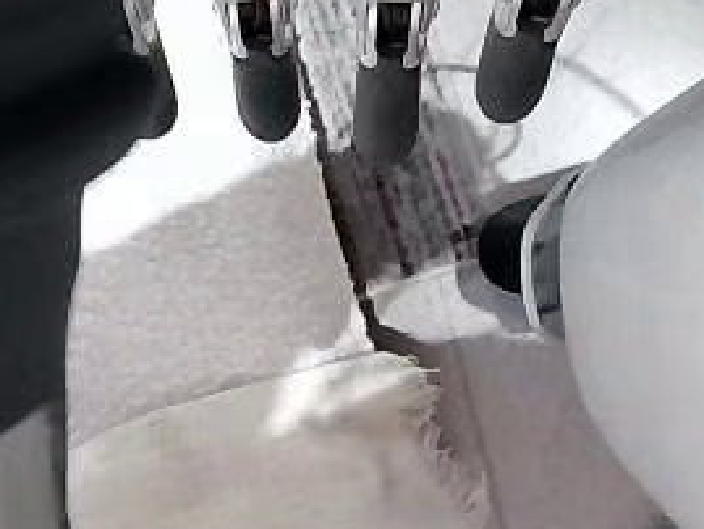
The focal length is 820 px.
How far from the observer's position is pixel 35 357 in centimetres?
9.1

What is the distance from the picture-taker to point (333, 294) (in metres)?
0.45

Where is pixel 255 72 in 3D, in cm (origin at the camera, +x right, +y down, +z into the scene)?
(-2.3, -4.4, 19.3)

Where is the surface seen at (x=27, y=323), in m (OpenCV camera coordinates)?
(-0.035, 0.006, 0.085)

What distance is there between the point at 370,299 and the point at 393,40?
0.39 metres

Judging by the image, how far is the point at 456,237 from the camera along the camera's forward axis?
0.60m

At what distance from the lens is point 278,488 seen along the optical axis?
406mm

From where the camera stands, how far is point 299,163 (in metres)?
0.45

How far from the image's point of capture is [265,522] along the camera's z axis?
0.40 meters

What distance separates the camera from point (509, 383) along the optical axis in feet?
2.01

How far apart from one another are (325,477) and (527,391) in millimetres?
240

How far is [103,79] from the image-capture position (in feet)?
0.28

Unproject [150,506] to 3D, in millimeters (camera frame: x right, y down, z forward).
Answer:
(-95, 114, 374)

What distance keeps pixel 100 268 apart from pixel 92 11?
1.072 ft

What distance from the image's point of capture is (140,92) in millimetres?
95
